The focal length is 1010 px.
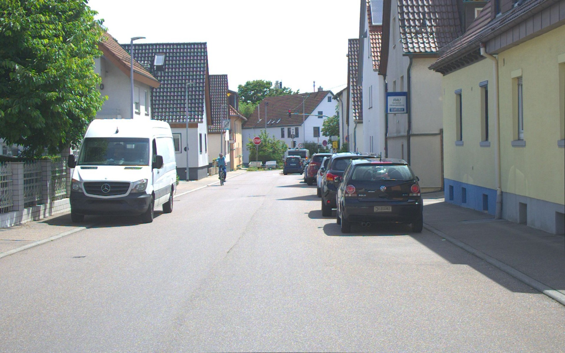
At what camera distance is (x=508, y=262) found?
13.8 meters

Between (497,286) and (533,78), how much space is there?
26.6 feet

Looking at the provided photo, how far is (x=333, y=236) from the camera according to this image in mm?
18809

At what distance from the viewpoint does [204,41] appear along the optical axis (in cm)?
7198

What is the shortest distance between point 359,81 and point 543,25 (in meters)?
56.0

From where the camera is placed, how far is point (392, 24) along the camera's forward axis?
143 feet

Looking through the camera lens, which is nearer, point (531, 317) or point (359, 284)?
point (531, 317)

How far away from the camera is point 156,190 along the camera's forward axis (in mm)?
24385

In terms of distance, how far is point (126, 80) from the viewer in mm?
48584

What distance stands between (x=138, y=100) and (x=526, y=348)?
41.9 metres

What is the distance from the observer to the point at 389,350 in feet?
25.9

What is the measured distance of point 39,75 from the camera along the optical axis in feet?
74.0

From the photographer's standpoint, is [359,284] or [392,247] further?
[392,247]

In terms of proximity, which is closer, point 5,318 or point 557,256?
point 5,318

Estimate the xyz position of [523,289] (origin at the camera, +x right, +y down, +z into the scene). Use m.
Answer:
(2.76, 1.31, 11.44)

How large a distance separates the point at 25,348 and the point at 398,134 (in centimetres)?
3730

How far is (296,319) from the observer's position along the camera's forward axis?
30.9 ft

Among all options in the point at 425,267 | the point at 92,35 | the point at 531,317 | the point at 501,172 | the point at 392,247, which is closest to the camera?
the point at 531,317

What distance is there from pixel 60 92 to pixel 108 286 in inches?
445

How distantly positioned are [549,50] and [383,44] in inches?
1335

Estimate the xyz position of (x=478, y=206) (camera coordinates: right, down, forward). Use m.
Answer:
(4.93, 0.83, 25.17)

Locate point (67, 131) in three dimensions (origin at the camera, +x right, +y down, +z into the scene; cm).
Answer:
(-524, -102, 2479)

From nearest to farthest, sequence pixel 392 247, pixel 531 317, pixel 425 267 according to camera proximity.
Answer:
pixel 531 317, pixel 425 267, pixel 392 247
